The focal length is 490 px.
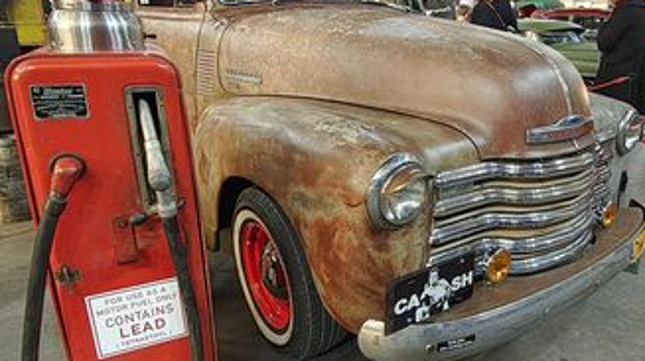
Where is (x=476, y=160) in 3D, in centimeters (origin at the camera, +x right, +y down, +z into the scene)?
(54, -7, 164)

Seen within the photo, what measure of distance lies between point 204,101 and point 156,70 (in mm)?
1417

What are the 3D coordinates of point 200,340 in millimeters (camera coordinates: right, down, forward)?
(-318, 448, 1533)

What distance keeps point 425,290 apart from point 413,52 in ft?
3.08

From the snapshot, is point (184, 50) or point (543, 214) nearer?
point (543, 214)

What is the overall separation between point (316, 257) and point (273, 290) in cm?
66

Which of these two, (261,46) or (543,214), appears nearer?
(543,214)

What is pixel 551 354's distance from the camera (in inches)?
83.0

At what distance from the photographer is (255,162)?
1.91m

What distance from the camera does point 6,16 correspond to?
328 inches

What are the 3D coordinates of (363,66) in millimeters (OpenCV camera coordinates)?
(186, -465, 1992)

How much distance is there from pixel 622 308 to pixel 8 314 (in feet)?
10.1

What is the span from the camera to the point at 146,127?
1.37 meters

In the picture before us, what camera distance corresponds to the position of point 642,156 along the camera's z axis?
502cm

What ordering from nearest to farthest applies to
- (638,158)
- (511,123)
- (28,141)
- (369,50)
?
(28,141), (511,123), (369,50), (638,158)

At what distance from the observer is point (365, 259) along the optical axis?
5.06ft

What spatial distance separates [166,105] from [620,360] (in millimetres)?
2094

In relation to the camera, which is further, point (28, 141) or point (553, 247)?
point (553, 247)

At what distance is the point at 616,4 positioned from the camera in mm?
3416

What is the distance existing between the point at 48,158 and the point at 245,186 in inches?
35.1

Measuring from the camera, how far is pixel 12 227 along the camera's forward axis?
3.97m

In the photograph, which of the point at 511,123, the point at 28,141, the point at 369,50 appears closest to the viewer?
the point at 28,141

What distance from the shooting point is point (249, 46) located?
7.91 ft
